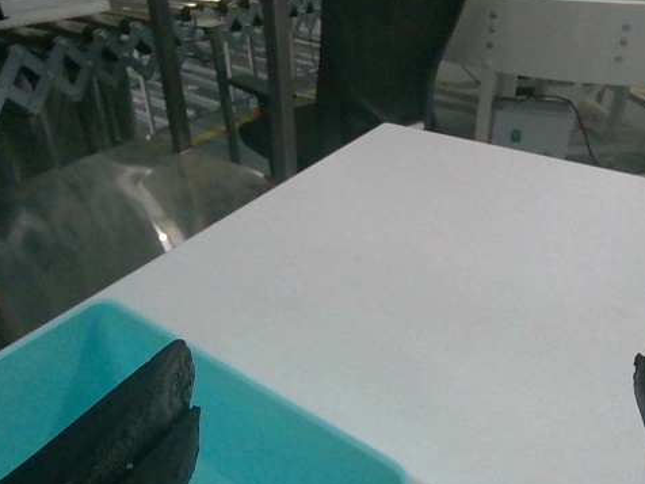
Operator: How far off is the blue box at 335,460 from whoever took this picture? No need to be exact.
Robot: 26 centimeters
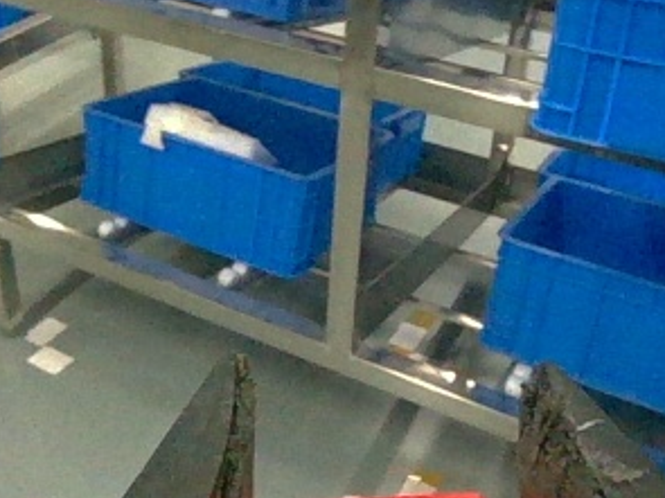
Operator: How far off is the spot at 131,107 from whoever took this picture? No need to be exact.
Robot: 151 centimeters
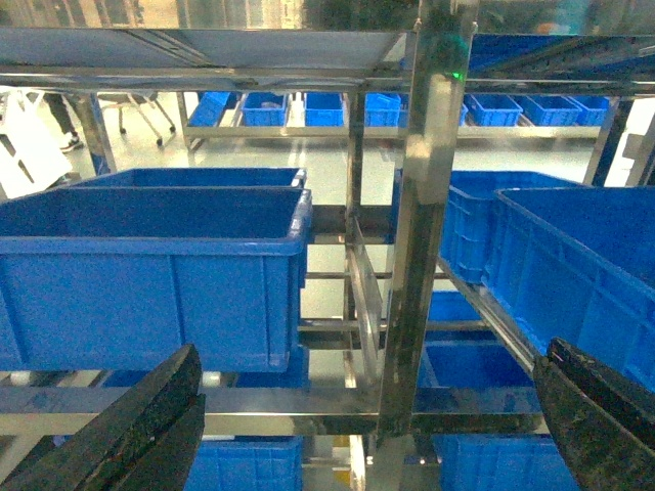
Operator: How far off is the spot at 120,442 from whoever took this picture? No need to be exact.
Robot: 7 centimeters
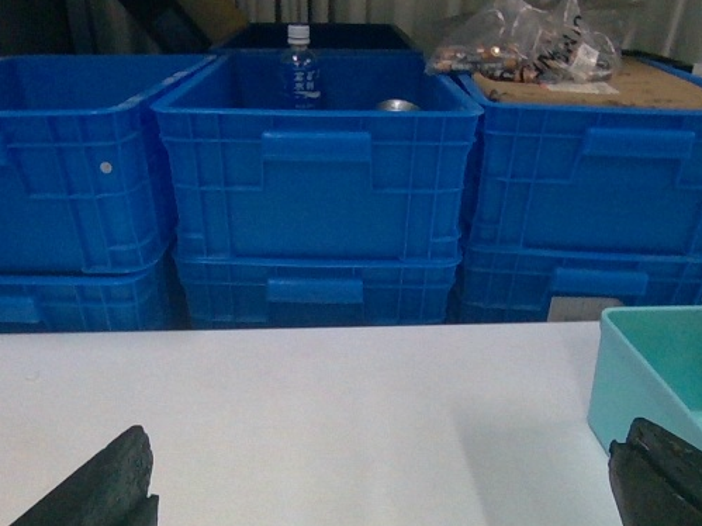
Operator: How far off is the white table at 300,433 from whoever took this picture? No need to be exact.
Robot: 45 centimeters
